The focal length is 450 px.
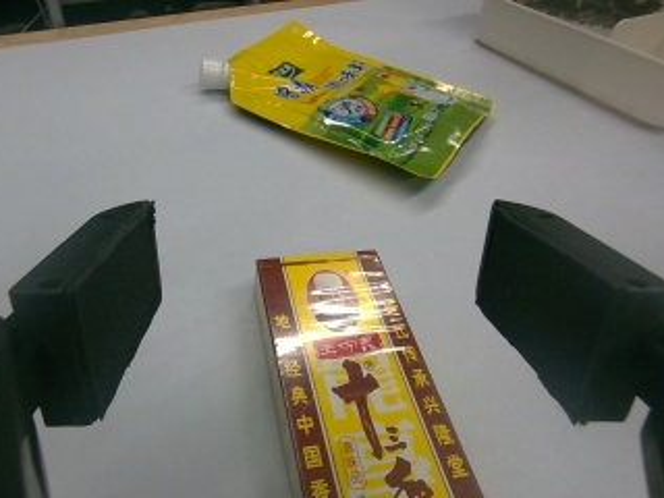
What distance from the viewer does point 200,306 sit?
0.685ft

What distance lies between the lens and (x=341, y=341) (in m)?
0.182

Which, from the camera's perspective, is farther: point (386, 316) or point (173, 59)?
point (173, 59)

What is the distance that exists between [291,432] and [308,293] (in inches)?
2.41

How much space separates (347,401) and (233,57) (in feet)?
1.006

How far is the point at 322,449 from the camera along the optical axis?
0.151 meters

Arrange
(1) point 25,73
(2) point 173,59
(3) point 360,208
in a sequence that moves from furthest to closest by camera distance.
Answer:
(2) point 173,59 > (1) point 25,73 > (3) point 360,208

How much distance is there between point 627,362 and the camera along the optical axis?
0.081m

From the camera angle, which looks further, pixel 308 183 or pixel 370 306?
pixel 308 183

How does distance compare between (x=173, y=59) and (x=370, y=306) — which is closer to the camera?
(x=370, y=306)

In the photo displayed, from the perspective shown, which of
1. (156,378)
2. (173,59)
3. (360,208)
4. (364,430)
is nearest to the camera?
(364,430)

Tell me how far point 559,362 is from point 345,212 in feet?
0.629

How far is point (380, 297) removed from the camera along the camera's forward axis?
0.201 m

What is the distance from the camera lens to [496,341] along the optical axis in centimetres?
22.5

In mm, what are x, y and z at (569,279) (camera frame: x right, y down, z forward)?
(43, 6, 86)

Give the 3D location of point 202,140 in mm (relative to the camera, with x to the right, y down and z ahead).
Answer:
(-89, -75, 301)

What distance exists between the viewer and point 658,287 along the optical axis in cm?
7.7

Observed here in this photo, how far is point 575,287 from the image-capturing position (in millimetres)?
85

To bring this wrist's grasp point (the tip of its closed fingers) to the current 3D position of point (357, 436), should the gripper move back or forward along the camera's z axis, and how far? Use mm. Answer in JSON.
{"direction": "forward", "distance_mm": 48}

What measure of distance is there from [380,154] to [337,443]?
190 mm

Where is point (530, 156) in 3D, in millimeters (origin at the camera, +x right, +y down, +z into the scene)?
(149, -70, 353)

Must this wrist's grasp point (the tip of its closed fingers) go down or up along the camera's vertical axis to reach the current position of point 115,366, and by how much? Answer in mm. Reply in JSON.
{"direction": "down", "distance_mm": 26}

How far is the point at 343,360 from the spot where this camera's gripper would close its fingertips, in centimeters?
8.4

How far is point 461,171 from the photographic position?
0.324m

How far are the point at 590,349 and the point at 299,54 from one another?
37.5 centimetres

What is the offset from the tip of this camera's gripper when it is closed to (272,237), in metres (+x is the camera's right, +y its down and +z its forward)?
(-0.028, -0.002, 0.140)

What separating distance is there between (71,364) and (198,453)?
112 millimetres
